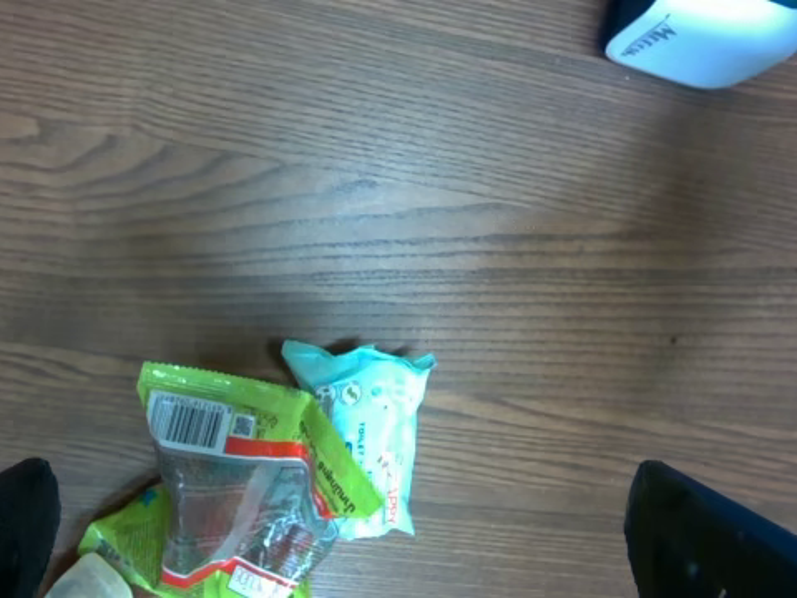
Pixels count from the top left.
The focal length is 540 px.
**If we only count the gripper's forward direction, how far is the barcode located at column 190, row 421 from the fingertips? Roughly is fine. Write numbers in words.**
Twelve centimetres.

**What lateral offset do the fingertips have to make up to be aligned with the barcode located at column 190, row 421? Roughly is fine. Write numbers in words.**
Six centimetres left.

